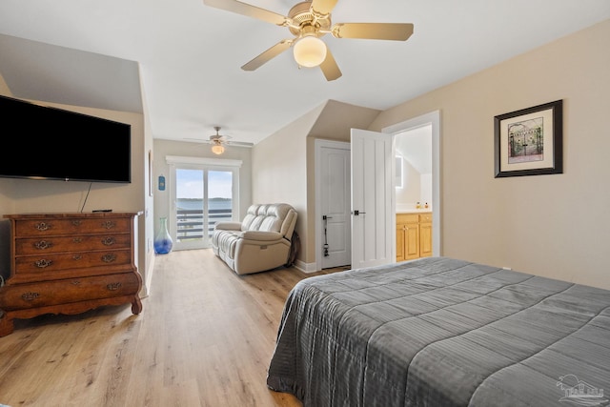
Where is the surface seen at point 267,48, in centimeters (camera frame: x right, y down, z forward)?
(-33, -134, 221)

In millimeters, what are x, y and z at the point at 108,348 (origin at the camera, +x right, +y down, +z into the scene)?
(-1456, 1072, 1893)

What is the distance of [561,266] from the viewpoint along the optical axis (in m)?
2.07

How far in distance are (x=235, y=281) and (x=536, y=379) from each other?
10.8ft

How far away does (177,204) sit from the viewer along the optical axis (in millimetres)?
5758

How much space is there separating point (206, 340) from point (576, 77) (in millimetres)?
3529

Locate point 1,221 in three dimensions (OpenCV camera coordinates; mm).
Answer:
(-2788, 166, 2350)

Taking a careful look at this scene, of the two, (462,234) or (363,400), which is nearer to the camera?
(363,400)

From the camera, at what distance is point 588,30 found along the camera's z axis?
6.25ft

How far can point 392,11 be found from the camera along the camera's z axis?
176 cm

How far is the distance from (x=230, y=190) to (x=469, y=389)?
618cm

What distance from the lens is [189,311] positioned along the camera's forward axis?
2.54m

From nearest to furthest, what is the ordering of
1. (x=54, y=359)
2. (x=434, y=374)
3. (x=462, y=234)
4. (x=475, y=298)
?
(x=434, y=374) < (x=475, y=298) < (x=54, y=359) < (x=462, y=234)

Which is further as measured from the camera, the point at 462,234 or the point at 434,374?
the point at 462,234

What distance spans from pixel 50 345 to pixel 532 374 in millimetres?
2865

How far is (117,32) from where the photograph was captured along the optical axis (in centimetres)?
194

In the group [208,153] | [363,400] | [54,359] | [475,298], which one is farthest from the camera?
[208,153]

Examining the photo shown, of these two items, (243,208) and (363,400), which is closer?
(363,400)

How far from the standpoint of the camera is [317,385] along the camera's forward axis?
1.17 m

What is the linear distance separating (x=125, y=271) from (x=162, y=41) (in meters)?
2.03

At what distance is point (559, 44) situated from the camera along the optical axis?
6.71 ft

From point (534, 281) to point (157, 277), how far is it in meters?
4.08

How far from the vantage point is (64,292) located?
2156 millimetres
